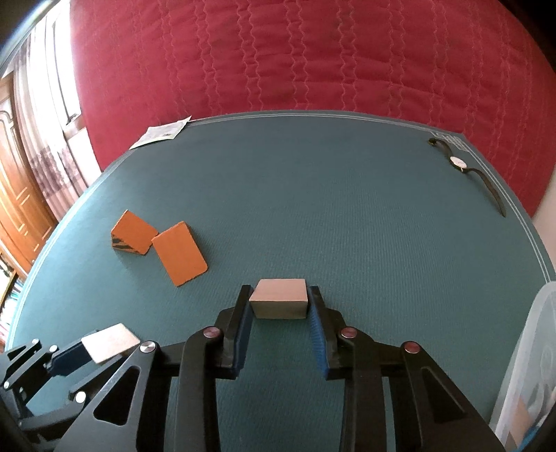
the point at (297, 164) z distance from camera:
0.237 m
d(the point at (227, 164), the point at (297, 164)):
0.086 m
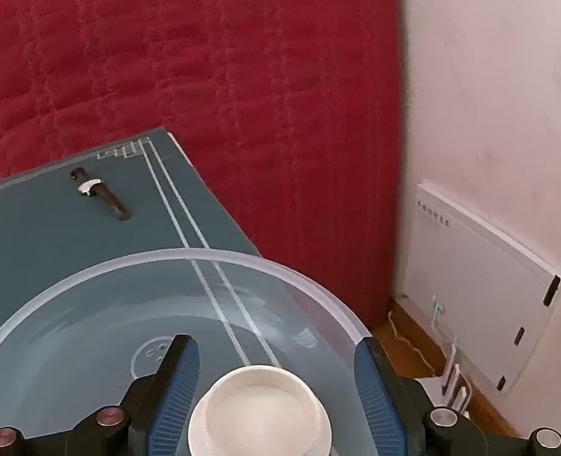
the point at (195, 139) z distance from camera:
0.618 m
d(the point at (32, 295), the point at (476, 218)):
0.732 m
